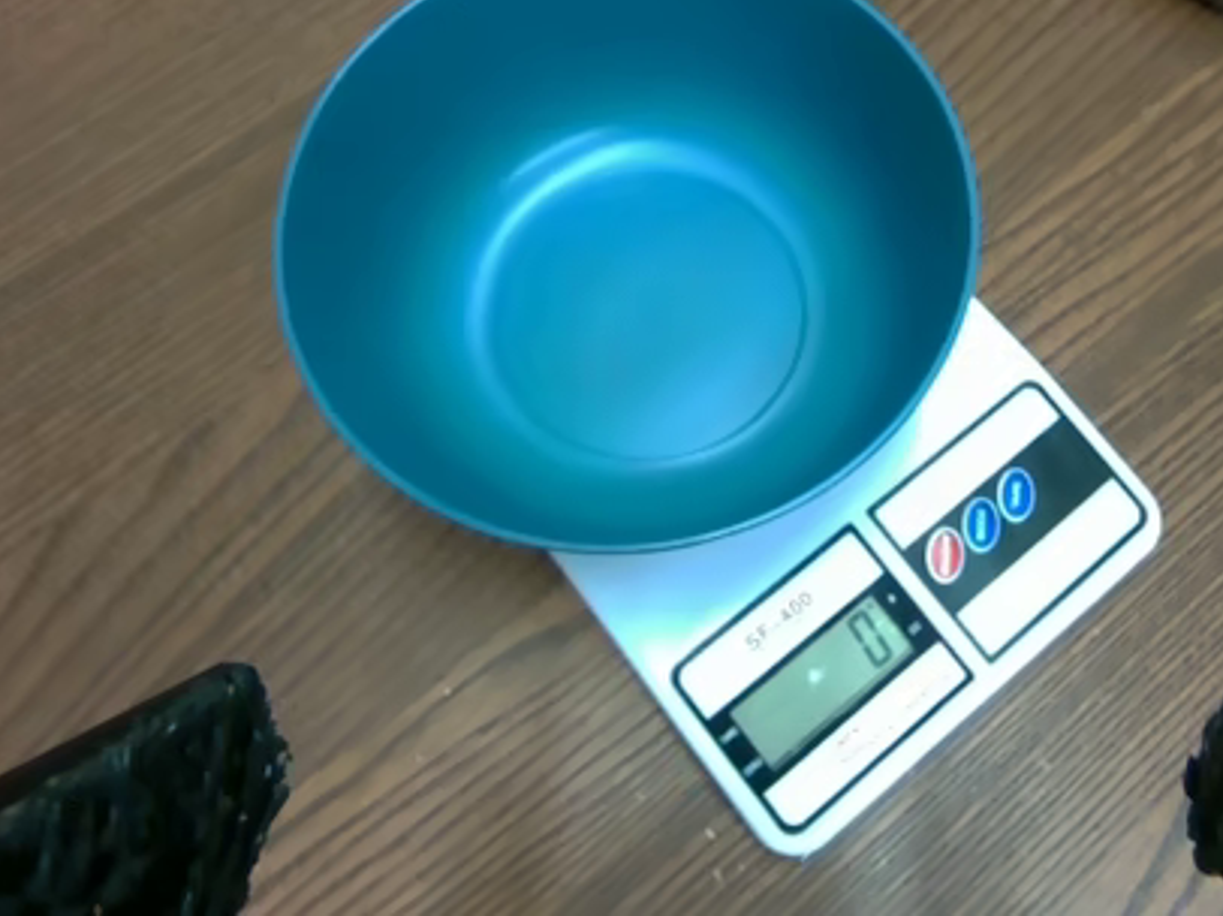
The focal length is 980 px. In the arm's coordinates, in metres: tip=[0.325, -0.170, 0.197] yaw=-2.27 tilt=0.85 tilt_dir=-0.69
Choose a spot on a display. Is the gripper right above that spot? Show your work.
Display: at (850, 658)
Spot straight below the gripper: (754, 761)
Gap right in the picture ≈ 0.027 m
Gap up in the picture ≈ 0.028 m
Picture right, in the arm's axes = (cos(yaw), sin(yaw)) = (cos(-2.27), sin(-2.27)) = (-0.644, -0.765)
Picture up, in the arm's axes = (-sin(yaw), cos(yaw)) = (0.765, -0.644)
Move = gap right × picture right + gap up × picture up = 0.027 × (-0.644, -0.765) + 0.028 × (0.765, -0.644) = (0.004, -0.039) m
Target = tip + move = (0.325, -0.170) + (0.004, -0.039) = (0.329, -0.209) m
Distance to move = √(0.004² + (-0.039)²) = 0.039 m
Lined up (within 0.02 m)? 0.039 ≥ 0.02, so no
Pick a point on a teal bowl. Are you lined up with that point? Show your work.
Teal bowl: at (628, 218)
Spot straight below the gripper: (754, 761)
Gap right in the picture ≈ -0.041 m
Gap up in the picture ≈ 0.156 m
Picture right, in the arm's axes = (cos(yaw), sin(yaw)) = (cos(-2.27), sin(-2.27)) = (-0.644, -0.765)
Picture up, in the arm's axes = (-sin(yaw), cos(yaw)) = (0.765, -0.644)
Move = gap right × picture right + gap up × picture up = -0.041 × (-0.644, -0.765) + 0.156 × (0.765, -0.644) = (0.146, -0.069) m
Target = tip + move = (0.325, -0.170) + (0.146, -0.069) = (0.471, -0.239) m
Distance to move = √(0.146² + (-0.069)²) = 0.161 m
Lined up (within 0.02 m)? 0.161 ≥ 0.02, so no
